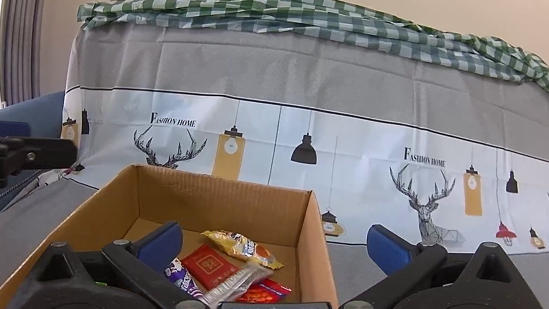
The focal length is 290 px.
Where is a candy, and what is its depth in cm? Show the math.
Position in the image: (236, 245)
Opposite edges: (206, 230), (280, 267)
Size in the image = sqrt((280 - 206)^2 + (267 - 230)^2) = 83 px
Physical size ≈ 12.2 cm
Depth = focal length * physical size / size in the image = 290 * 12.2 / 83 = 42.6 cm
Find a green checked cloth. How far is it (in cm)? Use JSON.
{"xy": [259, 10], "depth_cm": 61.5}
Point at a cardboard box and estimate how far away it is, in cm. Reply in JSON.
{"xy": [143, 197], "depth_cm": 42.6}
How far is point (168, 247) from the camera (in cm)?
11.6
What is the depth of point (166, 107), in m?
0.654
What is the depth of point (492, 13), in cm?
69.0
